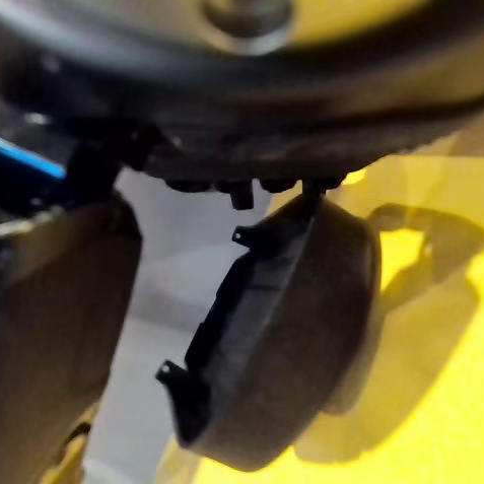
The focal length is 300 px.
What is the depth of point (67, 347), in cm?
5.6
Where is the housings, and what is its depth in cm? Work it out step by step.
Position in the image: (287, 333)
Edges: (207, 457), (342, 209)
Size in the image = sqrt((342 - 207)^2 + (457 - 209)^2) = 282 px
Real size: about 10.3 cm
Depth = focal length * real size / size in the image = 300 * 10.3 / 282 = 11.0 cm
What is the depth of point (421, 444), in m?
0.094
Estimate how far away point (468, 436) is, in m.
0.084
